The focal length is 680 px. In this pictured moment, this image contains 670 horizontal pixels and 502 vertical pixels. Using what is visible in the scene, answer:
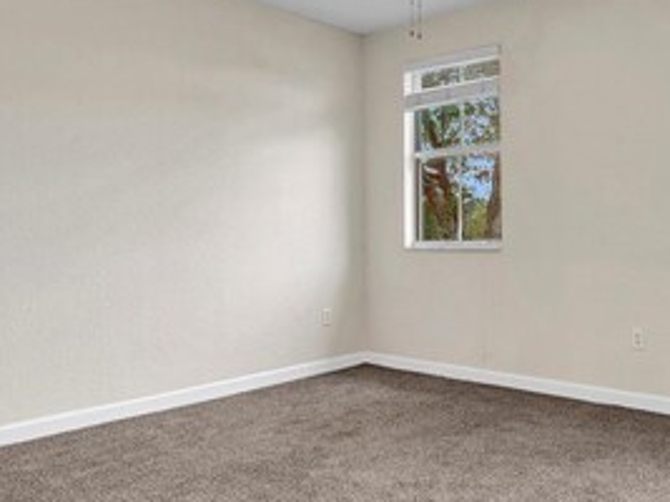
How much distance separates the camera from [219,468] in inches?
134

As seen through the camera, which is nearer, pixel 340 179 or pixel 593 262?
pixel 593 262

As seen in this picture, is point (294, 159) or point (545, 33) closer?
point (545, 33)

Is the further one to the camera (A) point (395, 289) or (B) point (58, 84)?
(A) point (395, 289)

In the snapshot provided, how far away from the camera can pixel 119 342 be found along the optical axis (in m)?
4.42

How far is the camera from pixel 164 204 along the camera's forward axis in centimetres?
461

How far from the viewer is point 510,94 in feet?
15.3

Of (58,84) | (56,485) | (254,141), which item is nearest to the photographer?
(56,485)

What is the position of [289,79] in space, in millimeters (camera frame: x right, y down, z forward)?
(-294, -1293, 5236)

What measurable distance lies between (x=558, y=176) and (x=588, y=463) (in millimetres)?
1987

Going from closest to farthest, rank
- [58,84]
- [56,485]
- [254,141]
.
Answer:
[56,485] < [58,84] < [254,141]

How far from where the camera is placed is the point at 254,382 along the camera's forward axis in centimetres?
503

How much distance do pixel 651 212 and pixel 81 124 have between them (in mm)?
3417

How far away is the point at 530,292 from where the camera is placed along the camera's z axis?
15.1 feet

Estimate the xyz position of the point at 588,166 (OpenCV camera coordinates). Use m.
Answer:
(1.67, -0.55, 4.22)

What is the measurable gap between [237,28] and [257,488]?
3170mm

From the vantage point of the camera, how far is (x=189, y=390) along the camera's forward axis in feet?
15.4

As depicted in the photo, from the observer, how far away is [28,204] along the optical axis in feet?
13.4

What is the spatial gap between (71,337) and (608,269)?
3.24 meters

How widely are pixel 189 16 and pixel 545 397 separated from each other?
3443 mm

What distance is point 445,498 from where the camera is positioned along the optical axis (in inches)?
112

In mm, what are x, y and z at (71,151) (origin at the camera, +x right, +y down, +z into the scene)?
(-1456, -573, 4235)

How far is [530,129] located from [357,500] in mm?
2807
